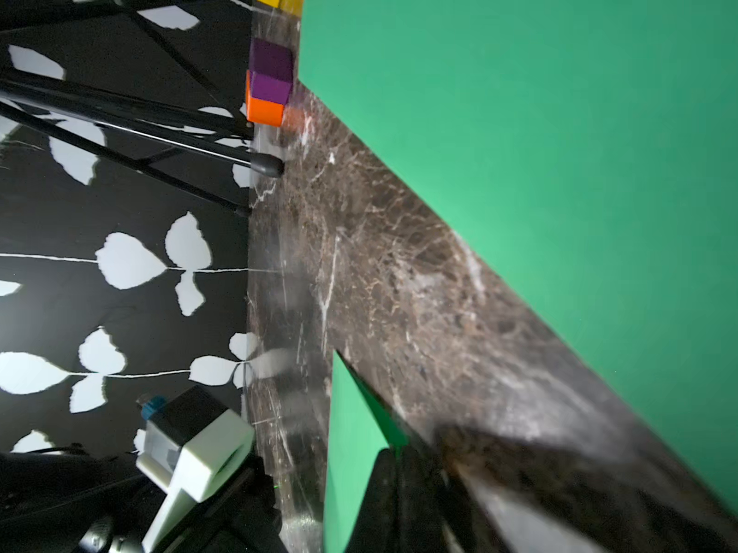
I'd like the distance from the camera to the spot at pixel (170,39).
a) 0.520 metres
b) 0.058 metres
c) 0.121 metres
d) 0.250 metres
a) 0.520 metres
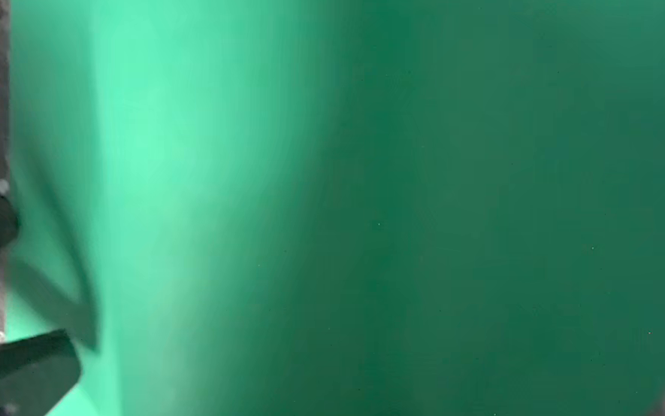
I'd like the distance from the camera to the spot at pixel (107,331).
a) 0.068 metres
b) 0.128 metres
b) 0.128 metres
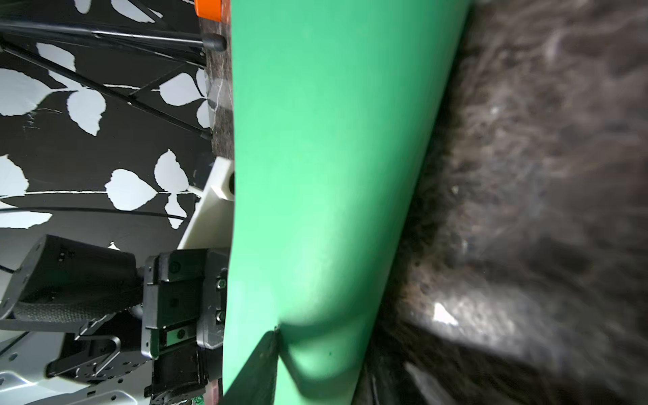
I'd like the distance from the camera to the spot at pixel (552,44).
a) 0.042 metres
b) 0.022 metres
a) 0.042 metres
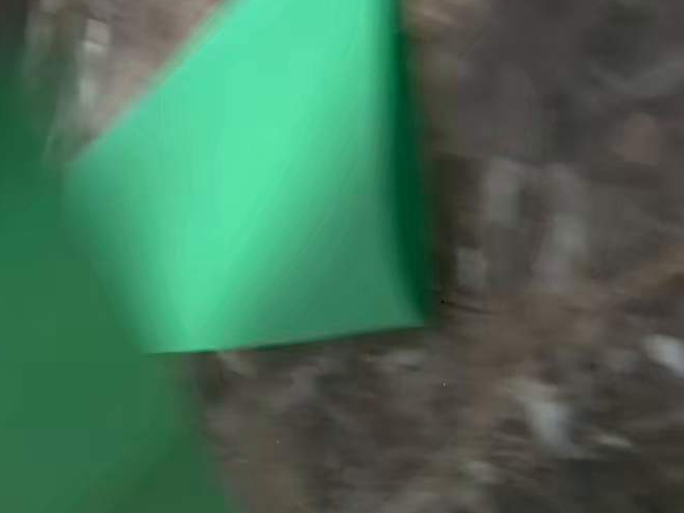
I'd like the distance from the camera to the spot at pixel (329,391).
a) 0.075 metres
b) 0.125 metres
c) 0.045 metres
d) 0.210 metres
d) 0.210 metres
